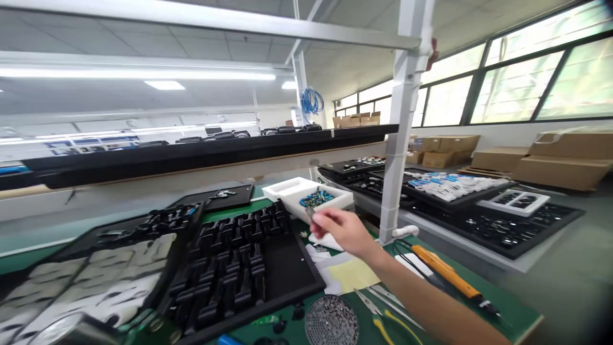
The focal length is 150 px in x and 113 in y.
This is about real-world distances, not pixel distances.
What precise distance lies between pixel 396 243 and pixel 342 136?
0.56 m

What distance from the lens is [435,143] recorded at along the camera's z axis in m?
3.25

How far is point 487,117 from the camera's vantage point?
2655 millimetres

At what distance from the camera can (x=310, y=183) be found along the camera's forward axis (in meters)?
1.12

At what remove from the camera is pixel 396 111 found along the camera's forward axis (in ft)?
1.18

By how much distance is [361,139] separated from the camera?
34.7cm

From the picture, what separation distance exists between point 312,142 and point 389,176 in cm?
28.1

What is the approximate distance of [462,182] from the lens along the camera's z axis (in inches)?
30.61

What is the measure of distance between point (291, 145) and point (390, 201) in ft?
1.28

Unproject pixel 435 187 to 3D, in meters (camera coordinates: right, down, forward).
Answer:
(0.647, 0.094, 0.770)

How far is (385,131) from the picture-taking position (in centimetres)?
33.3

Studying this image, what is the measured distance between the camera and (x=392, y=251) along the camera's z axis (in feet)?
1.77

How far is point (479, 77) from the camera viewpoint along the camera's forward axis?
2.14 m

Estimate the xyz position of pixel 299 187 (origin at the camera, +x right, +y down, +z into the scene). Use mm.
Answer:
(-77, 129, 1068)

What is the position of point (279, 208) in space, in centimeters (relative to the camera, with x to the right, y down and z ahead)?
(-16.6, 25.0, 80.5)

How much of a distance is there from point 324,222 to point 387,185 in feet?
0.99
